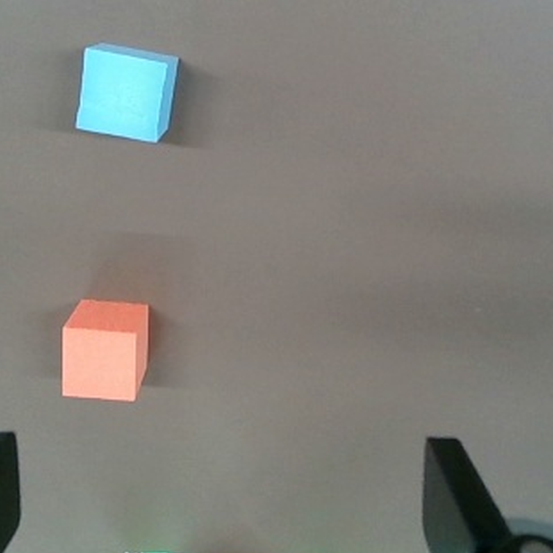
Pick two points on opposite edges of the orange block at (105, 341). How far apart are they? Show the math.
Physical span ≈ 8.3 cm
Edge pixels: (101, 398), (108, 300)
Span in pixels = √((108 - 101)² + (398 - 300)²) = 98 px
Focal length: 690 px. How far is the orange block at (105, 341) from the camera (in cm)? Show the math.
Distance = focal length × physical span / span in pixels = 690 × 8.3 / 98 = 58.4 cm
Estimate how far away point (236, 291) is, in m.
0.61
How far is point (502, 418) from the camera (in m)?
0.65
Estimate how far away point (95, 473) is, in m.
0.66
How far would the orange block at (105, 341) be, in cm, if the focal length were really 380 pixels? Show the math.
Distance = focal length × physical span / span in pixels = 380 × 8.3 / 98 = 32.2 cm
